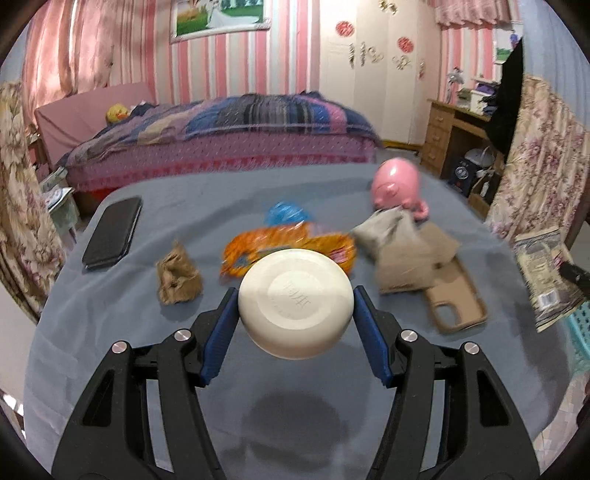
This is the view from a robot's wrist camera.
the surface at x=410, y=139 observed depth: 244.6 centimeters.
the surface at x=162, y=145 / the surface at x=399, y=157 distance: 222.9 centimeters.
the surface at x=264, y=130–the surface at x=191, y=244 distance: 93.7 centimeters.
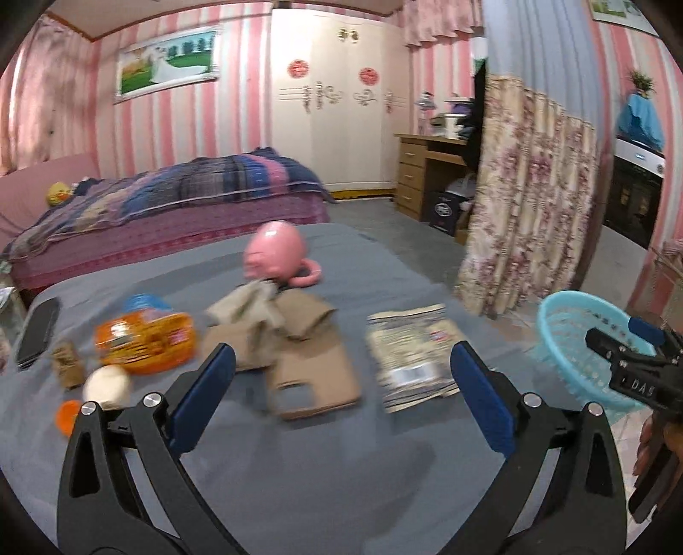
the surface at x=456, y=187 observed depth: 189.7 centimeters.
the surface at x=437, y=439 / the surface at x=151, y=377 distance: 26.5 centimeters.
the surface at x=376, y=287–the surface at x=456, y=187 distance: 191.8 centimeters.
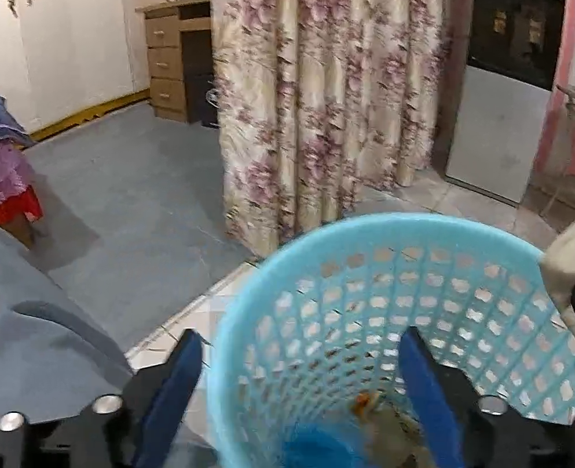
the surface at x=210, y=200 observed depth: 127.2 centimeters.
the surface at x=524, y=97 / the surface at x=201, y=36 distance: 162.7 centimeters.
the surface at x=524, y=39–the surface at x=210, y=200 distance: 130.8 centimeters.
